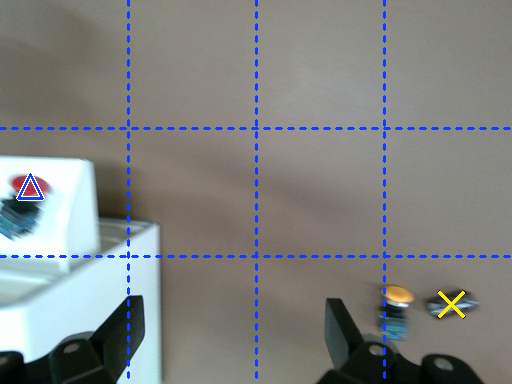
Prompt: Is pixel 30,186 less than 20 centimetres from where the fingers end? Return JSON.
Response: {"estimate": false}

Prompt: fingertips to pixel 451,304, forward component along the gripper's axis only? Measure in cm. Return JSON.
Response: {"estimate_cm": 28.8}

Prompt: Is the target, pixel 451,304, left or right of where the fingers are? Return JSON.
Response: {"estimate": "right"}

